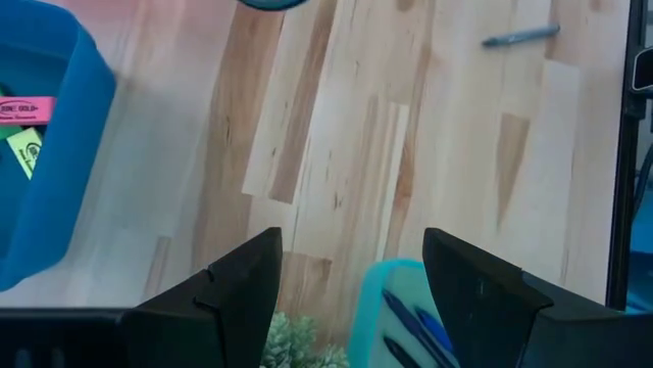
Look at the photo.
Q: Fingertips to the blue bin at [53, 65], what's the distance?
A: 30.8 centimeters.
Q: the depth at the pink eraser at [23, 110]?
A: 24.9 centimeters.
Q: Sideways and up-down adjustment to point the claw at the pink eraser at [23, 110]?
A: 24.3 centimeters left and 2.5 centimeters up.
